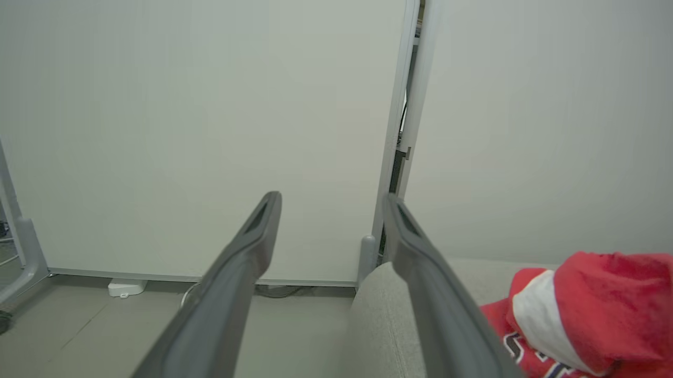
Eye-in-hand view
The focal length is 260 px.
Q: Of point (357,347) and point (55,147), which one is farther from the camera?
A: point (55,147)
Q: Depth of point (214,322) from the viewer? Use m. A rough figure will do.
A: 0.06
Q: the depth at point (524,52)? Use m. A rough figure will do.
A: 0.58
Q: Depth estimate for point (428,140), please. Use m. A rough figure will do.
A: 0.65
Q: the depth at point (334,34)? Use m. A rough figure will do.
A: 0.55
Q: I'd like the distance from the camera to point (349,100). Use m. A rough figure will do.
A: 0.60
